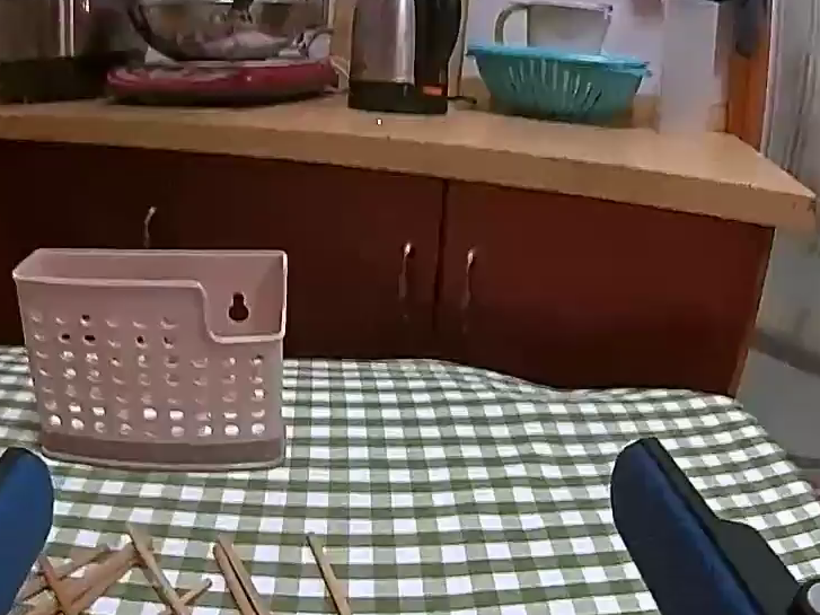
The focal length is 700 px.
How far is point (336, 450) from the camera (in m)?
0.51
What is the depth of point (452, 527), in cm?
42.7
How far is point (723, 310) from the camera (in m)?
0.67
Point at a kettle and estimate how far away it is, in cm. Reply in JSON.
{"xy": [408, 11], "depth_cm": 92.6}
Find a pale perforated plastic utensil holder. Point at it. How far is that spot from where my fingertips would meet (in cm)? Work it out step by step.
Where the fingertips would meet: pixel (334, 453), depth ≈ 12.9 cm
Pale perforated plastic utensil holder: pixel (151, 348), depth ≈ 44.6 cm
Forward = object depth − fingertip depth = 44.6 − 12.9 = 31.7 cm
Right of the fingertips ≈ -11.8 cm
Down from the fingertips ≈ 2.0 cm
Distance = √(forward² + right² + down²) = √(31.7² + (-11.8)² + 2.0²) = 33.9 cm
